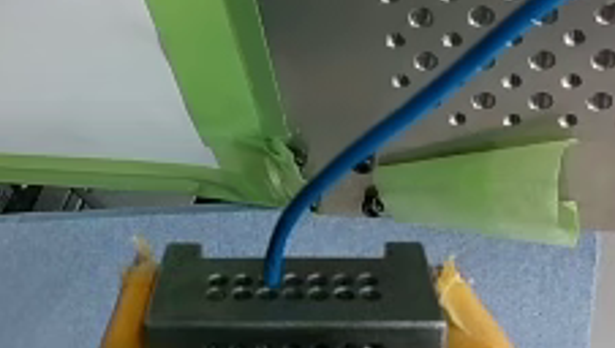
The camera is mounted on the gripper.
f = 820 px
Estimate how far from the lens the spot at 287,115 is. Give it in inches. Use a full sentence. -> The distance between the lens and the spot at 287,115 is 13.6 in.
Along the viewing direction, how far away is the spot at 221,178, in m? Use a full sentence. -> The distance between the lens and the spot at 221,178 is 0.396 m.
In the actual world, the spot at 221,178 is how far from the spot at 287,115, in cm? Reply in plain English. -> Straight-line distance, the spot at 221,178 to the spot at 287,115: 6.5 cm.
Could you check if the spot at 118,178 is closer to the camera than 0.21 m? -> No.
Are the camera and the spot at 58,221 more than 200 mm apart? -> Yes.
